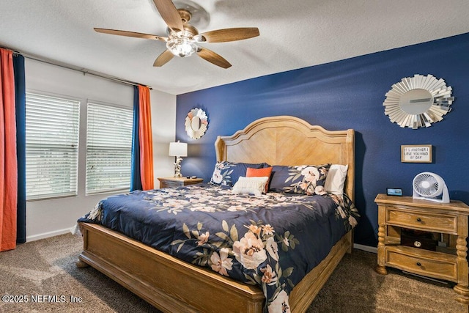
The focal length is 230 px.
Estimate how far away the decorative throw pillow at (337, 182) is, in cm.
281.1
